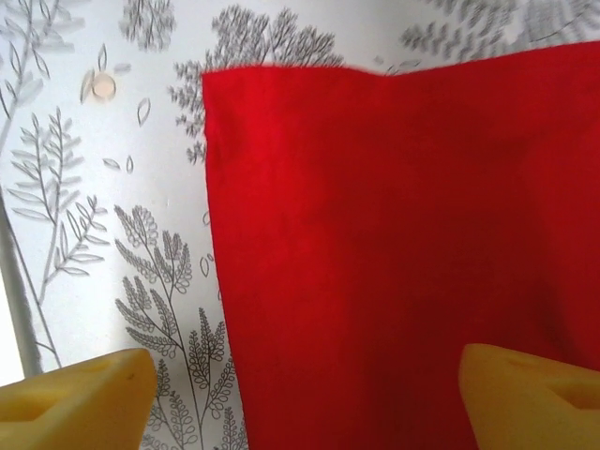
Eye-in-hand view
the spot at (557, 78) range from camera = 0.13 meters
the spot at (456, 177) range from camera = 0.12 meters
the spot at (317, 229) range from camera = 0.12 meters
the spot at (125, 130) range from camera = 0.12 meters
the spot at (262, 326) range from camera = 0.12 meters
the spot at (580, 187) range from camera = 0.13 meters
